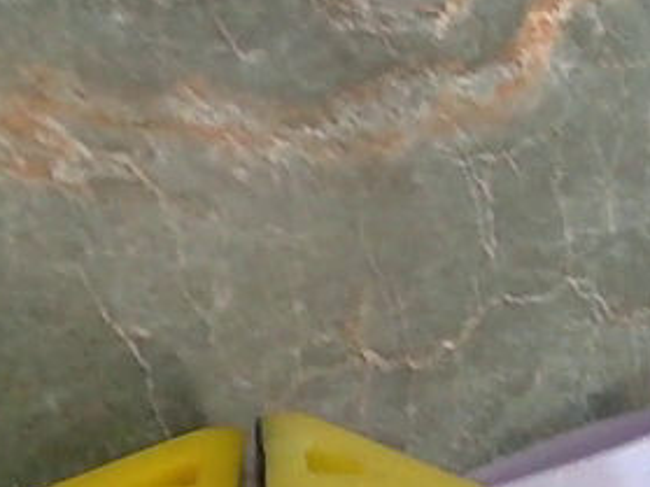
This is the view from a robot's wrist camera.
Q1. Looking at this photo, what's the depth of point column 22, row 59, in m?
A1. 0.083 metres

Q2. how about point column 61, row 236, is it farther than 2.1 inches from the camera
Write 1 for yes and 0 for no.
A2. 1

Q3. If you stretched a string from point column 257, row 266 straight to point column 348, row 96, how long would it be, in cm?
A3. 2.3 centimetres

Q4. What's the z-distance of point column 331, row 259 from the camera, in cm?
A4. 10.8 centimetres

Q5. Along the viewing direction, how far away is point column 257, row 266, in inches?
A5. 4.0 inches

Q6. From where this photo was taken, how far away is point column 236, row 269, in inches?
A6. 3.9 inches

